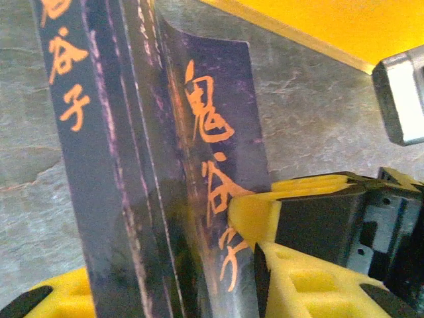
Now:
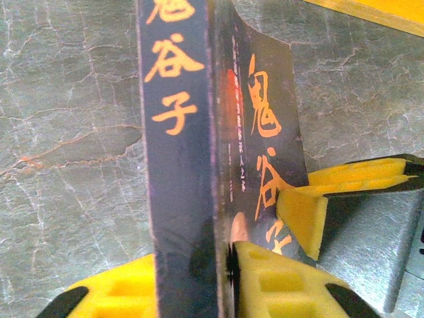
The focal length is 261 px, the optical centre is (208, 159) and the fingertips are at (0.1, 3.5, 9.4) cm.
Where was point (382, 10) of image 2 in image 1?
[318, 38]
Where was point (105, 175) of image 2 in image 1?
[8, 208]
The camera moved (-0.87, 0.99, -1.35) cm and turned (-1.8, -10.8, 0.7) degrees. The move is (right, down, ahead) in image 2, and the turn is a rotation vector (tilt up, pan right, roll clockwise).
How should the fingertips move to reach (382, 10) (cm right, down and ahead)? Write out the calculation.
Match in image 1: (318, 38)
Lens distortion: small
Without the rotation = (318, 38) rotated by (1.8, 10.8, -0.7) degrees = (382, 12)
Disparity in y = 12 − 10 = 2 px, too small to triangulate
Estimated depth ≈ 19.3 cm
Right of the camera ≈ 13.0 cm
Down from the camera ≈ -11.2 cm
Offset = (right, down, depth) − fingertips = (13.0, -11.2, 19.3) − (0.1, 3.5, 9.4) = (12.9, -14.7, 9.9) cm
Between the fingers? no
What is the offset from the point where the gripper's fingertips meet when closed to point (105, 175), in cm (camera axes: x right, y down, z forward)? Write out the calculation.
Match in image 1: (8, 208)
Lens distortion: small
Without the rotation = (8, 208) rotated by (1.8, 10.8, -0.7) degrees = (78, 196)
Disparity in x = 78 − 105 = -27 px
Pixels from centre = 78 − 208 = -130 px
Depth = (focal length × move right − pixels from centre × move ahead) ÷ disparity = (261 × (-0.87) − (-130) × (-1.35)) ÷ (-27) = (-227.07 − 175.5) ÷ (-27) = -402.57 ÷ (-27) = 14.9 cm
Right of the camera = (x − centre x) × depth ÷ focal length = (105 − 208) × 14.9 ÷ 261 = -5.9 cm
Down from the camera = (y − centre y) × depth ÷ focal length = (175 − 159) × 14.9 ÷ 261 = 0.9 cm
Offset = (right, down, depth) − fingertips = (-5.9, 0.9, 14.9) − (0.1, 3.5, 9.4) = (-6.0, -2.6, 5.5) cm
Between the fingers? no
